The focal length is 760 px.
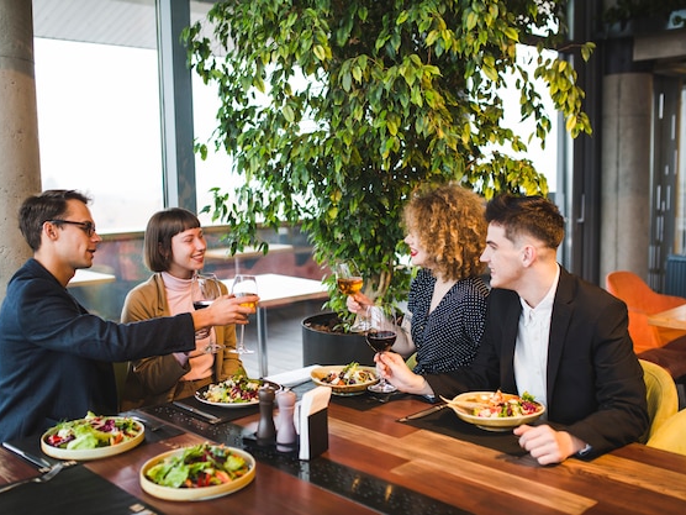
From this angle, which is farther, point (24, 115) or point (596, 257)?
point (596, 257)

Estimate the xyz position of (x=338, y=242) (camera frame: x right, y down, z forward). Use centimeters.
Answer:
(-2, -8, 430)

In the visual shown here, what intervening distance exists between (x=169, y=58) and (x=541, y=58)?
218 centimetres

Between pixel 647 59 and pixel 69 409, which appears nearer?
pixel 69 409

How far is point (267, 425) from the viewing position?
6.75 ft

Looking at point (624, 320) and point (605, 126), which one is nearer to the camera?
point (624, 320)

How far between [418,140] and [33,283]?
232cm

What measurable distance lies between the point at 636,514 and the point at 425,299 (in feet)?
5.19

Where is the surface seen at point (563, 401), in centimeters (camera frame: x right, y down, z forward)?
(68, 45, 236)

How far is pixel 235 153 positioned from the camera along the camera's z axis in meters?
4.15

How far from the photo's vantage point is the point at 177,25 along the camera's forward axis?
4.58 m

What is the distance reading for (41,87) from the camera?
4.12m

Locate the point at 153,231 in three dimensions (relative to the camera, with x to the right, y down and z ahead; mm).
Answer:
(-809, -111, 3226)

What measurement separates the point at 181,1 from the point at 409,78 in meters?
1.93

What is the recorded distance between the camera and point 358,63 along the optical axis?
353cm

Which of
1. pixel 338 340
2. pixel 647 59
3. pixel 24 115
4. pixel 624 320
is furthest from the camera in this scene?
pixel 647 59

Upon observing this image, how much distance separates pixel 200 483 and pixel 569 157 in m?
6.82

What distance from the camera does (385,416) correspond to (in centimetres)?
228

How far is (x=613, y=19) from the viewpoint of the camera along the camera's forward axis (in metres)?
7.38

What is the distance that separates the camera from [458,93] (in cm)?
432

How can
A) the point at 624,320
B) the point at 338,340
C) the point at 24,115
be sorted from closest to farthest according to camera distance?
1. the point at 624,320
2. the point at 24,115
3. the point at 338,340

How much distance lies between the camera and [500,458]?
6.33 feet

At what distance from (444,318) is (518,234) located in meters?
0.56
